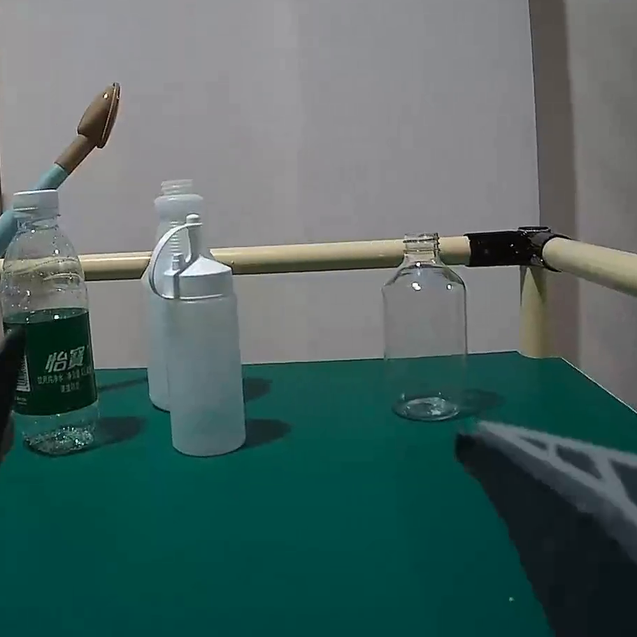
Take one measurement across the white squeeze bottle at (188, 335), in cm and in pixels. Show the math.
Physical span: about 5.1 cm
Edge pixels: (162, 338), (238, 331)
Span in the image = sqrt((238 - 162)^2 + (338 - 331)^2) = 76 px
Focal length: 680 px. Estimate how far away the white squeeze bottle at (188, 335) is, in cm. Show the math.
Depth = focal length * physical span / span in the image = 680 * 5.1 / 76 = 45.6 cm
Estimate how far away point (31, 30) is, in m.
1.72
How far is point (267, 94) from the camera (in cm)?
167.4
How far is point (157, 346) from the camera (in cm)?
53.7
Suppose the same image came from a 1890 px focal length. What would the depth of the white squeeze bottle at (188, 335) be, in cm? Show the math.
Depth = focal length * physical span / span in the image = 1890 * 5.1 / 76 = 126.8 cm
